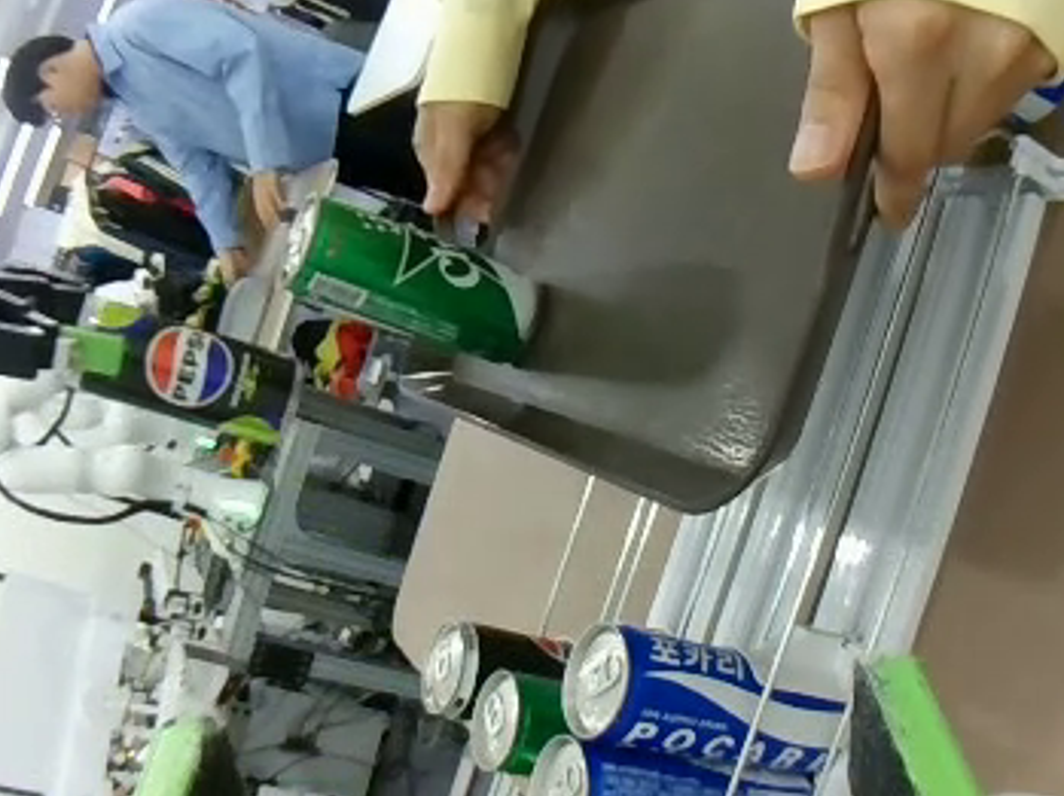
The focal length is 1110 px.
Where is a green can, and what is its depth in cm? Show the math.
Position in the image: (516, 718)
Opposite edges: (510, 774), (527, 678)
Size in the image = sqrt((527 - 510)^2 + (774 - 678)^2) = 97 px
Physical size: about 5.0 cm
Distance = focal length * physical size / size in the image = 1110 * 5.0 / 97 = 57.2 cm
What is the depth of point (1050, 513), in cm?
47.0
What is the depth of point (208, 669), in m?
2.489
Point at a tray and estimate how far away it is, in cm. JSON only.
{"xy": [693, 266], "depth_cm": 49.1}
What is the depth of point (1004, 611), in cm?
47.5
